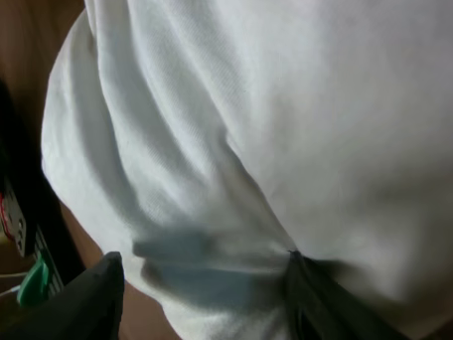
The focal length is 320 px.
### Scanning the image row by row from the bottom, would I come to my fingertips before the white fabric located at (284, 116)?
Yes.

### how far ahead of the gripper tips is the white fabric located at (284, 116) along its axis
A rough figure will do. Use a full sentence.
For the fingertips to be even with the white fabric located at (284, 116), the arm must advance 1 centimetre.

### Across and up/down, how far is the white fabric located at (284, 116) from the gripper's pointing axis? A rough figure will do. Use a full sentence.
The in-plane displacement from the gripper axis to the white fabric located at (284, 116) amounts to 2 centimetres to the right and 5 centimetres up.

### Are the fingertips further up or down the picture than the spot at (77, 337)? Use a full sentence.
In the picture, the fingertips appear further up.

